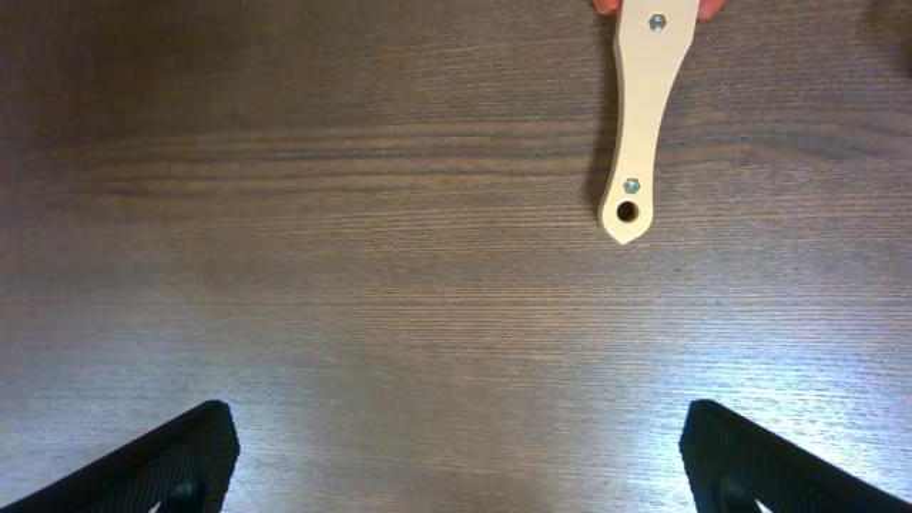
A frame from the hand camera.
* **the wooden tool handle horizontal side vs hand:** Right.
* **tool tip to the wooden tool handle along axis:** 17.1 centimetres.
